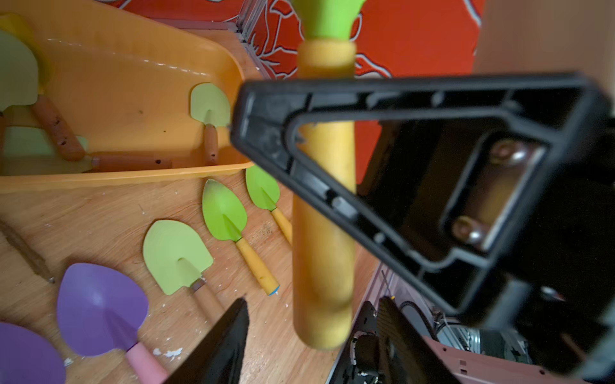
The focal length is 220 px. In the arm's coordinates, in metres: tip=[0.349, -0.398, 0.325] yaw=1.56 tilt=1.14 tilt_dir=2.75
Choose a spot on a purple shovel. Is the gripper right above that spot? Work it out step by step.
Purple shovel: at (101, 299)
Going straight down, the gripper lands at: (311, 307)
Offset right in the image ≈ -0.086 m
Offset up in the image ≈ 0.017 m
Image right, in the arm's axes = (cos(yaw), sin(yaw)) = (cos(1.56), sin(1.56)) = (0.011, 1.000)
Image up, in the arm's axes = (-sin(yaw), cos(yaw)) = (-1.000, 0.011)
Move = offset right × image right + offset up × image up = -0.086 × (0.011, 1.000) + 0.017 × (-1.000, 0.011) = (-0.018, -0.086) m
New position = tip + move = (0.349, -0.398) + (-0.018, -0.086) = (0.331, -0.484) m
Distance to move = √((-0.018)² + (-0.086)²) = 0.088 m
Lined up (within 0.02 m)? 0.088 ≥ 0.02, so no
